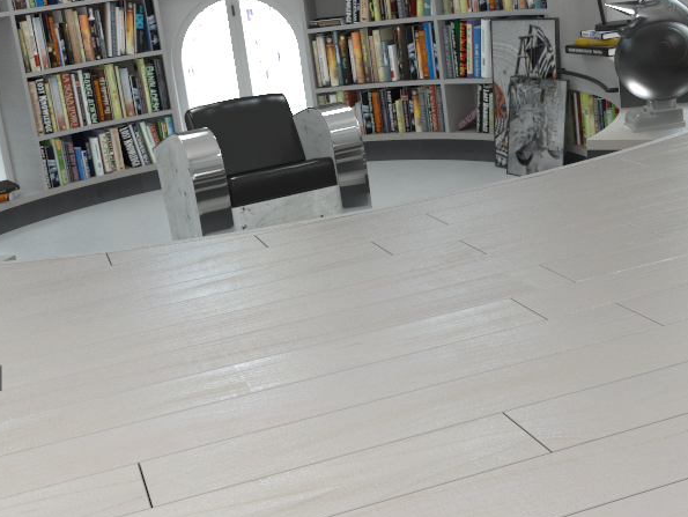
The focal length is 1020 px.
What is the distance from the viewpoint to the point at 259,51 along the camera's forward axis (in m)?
31.6

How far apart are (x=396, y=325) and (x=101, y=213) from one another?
4787 millimetres

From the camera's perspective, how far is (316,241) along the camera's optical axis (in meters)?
2.34

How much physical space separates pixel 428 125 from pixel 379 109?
0.36 metres

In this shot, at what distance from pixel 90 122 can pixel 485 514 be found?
571cm

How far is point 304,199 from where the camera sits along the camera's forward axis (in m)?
4.61

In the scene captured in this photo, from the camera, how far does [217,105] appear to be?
498 centimetres

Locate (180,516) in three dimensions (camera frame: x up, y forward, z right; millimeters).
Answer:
(-304, 1232, -193)

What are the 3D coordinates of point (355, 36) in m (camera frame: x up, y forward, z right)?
(1.43, 6.51, 0.07)

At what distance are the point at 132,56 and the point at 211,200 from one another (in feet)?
7.95

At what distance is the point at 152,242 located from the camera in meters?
5.39

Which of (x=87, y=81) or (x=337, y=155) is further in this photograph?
(x=87, y=81)

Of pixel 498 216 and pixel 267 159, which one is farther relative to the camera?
pixel 267 159

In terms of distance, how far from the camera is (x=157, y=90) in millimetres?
6662

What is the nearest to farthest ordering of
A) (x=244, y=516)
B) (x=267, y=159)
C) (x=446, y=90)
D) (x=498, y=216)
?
(x=244, y=516) → (x=498, y=216) → (x=267, y=159) → (x=446, y=90)

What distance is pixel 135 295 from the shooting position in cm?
211

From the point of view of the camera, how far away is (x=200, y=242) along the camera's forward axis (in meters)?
2.46

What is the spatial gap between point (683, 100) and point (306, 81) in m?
3.32

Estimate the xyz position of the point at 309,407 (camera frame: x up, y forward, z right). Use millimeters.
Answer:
(-212, 1479, -50)

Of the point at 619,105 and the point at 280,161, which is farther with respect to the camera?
the point at 280,161

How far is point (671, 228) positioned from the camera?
2.08 m

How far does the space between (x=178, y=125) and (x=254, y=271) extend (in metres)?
5.05

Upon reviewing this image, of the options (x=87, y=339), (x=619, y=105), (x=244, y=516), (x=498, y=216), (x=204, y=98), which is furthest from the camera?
(x=204, y=98)
